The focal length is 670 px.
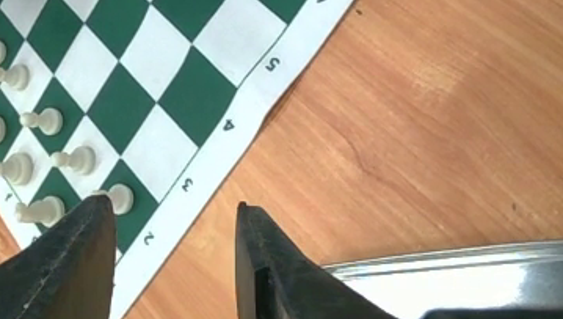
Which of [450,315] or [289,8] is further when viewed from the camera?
[289,8]

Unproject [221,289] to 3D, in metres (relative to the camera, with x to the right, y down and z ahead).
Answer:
(-0.029, 0.061, 0.321)

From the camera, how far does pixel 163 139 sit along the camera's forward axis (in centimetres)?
34.0

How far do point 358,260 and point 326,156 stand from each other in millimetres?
46

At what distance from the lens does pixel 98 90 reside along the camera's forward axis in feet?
1.198

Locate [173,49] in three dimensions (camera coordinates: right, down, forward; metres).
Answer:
(-0.056, -0.056, 0.338)

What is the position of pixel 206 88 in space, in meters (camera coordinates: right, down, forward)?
(-0.037, -0.035, 0.327)

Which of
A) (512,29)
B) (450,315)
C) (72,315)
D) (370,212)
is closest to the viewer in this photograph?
(450,315)

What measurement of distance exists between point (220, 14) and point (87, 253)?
0.747ft

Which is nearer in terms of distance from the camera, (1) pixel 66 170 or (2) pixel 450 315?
(2) pixel 450 315

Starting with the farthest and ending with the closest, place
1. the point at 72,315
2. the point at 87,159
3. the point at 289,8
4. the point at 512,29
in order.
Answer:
the point at 87,159
the point at 289,8
the point at 512,29
the point at 72,315

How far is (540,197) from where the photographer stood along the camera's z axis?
0.254 m

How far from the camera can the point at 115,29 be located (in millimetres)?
360

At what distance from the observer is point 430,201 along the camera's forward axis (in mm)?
274

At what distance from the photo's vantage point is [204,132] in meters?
0.327

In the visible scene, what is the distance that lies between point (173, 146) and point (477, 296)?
158mm

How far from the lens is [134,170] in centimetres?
34.9

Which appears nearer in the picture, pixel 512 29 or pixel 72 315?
pixel 72 315

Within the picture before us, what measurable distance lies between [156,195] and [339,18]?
12.8 cm

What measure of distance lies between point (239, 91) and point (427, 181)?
97 millimetres

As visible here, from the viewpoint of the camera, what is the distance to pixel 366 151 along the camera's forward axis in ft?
0.942

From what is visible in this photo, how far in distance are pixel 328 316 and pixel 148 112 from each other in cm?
27.6

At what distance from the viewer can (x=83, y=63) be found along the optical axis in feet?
1.220
